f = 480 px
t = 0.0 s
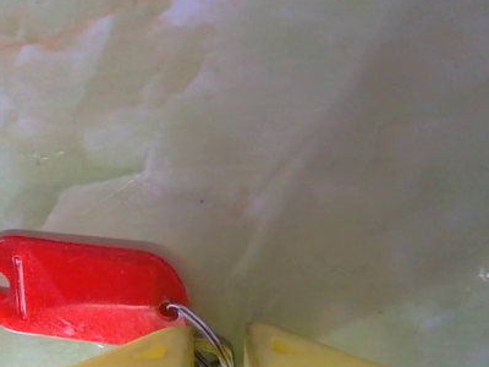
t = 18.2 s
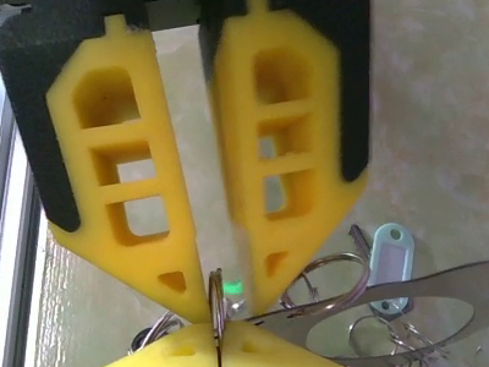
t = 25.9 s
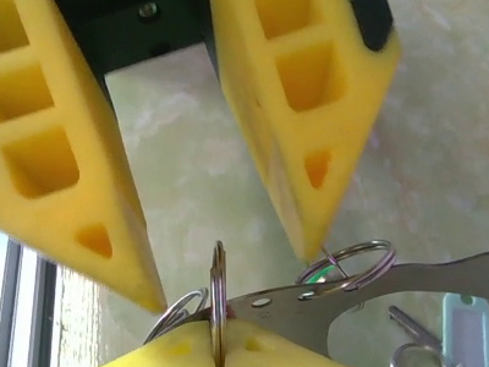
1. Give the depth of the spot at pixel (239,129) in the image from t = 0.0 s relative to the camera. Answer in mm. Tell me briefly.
Estimated at 85 mm.
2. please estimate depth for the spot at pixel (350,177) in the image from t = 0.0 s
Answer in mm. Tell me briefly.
Around 84 mm.
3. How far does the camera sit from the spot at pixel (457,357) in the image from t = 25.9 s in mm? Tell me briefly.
234 mm.
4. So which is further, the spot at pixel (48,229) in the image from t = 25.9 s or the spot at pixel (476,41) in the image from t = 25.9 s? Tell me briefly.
It's the spot at pixel (476,41) in the image from t = 25.9 s.
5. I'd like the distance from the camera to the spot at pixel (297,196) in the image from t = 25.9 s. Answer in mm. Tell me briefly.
Around 78 mm.
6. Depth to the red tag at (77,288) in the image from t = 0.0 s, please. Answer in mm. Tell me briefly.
I'd say 98 mm.
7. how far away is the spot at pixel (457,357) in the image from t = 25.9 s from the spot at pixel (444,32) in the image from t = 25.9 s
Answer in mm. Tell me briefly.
Somewhere around 224 mm.
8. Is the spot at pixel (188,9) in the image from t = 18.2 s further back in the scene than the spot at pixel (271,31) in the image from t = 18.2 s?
yes
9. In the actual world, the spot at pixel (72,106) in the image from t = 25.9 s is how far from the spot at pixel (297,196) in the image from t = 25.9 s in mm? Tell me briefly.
My estimate is 39 mm.
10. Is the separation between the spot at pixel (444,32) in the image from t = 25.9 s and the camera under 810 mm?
yes
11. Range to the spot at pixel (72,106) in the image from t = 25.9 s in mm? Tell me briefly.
It's about 74 mm away.
